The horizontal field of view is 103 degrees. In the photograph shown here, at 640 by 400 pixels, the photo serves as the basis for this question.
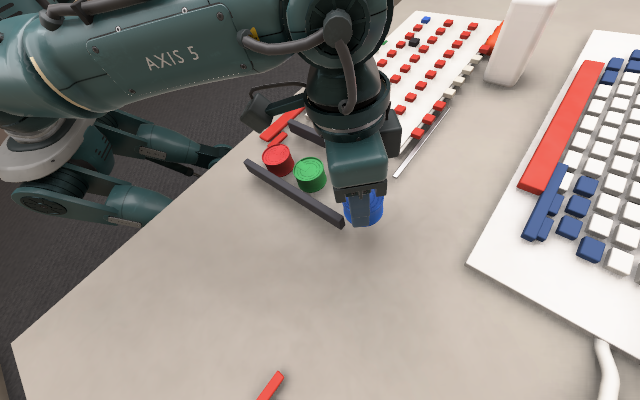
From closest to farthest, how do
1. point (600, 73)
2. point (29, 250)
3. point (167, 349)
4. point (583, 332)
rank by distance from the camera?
point (583, 332) → point (167, 349) → point (600, 73) → point (29, 250)

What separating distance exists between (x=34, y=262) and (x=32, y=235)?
0.24 meters

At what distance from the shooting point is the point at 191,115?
199.2 cm

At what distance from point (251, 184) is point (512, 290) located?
0.43m

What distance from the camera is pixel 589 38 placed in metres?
0.52

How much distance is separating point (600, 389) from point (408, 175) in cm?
31.6

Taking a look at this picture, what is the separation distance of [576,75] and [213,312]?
0.73 meters

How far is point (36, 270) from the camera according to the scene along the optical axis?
56.36 inches

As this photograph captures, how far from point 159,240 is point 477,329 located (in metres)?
0.50

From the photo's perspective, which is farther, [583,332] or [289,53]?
[583,332]

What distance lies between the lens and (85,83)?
180 millimetres

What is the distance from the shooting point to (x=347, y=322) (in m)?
0.33

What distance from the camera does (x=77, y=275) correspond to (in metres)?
1.36

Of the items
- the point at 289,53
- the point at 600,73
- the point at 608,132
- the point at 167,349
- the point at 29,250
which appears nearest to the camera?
the point at 289,53

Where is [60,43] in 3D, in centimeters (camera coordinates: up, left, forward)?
(10.0, 16.6, 16.3)

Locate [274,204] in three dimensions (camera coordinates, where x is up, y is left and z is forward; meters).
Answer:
(-0.008, 0.081, 0.451)

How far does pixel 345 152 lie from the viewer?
0.20 meters

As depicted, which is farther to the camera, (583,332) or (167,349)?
(167,349)

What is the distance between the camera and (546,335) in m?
0.29

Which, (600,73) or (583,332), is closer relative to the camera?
(583,332)

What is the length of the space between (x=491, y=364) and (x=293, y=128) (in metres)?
0.46

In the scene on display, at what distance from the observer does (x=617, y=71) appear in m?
0.45

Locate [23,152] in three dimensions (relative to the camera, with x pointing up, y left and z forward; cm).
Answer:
(11.3, 70.5, 60.4)
